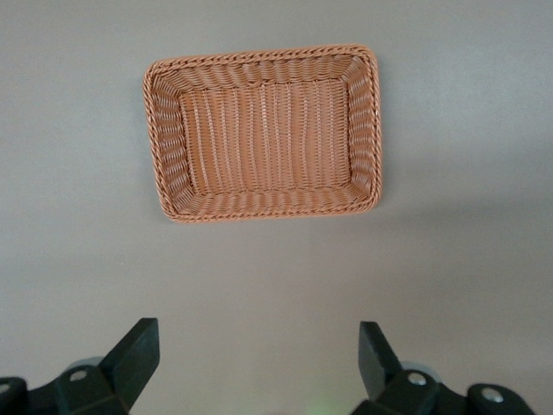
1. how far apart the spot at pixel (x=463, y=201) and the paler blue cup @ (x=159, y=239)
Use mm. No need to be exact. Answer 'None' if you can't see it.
None
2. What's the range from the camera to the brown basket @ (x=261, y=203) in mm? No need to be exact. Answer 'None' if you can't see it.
552
